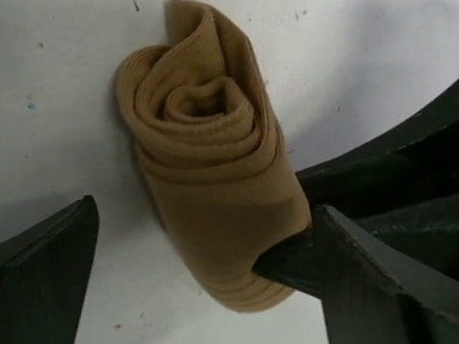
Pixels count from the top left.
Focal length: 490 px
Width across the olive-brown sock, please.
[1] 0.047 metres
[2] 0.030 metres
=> [1] 0.047 metres
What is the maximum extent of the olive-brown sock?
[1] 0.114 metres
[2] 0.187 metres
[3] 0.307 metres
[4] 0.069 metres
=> [1] 0.114 metres
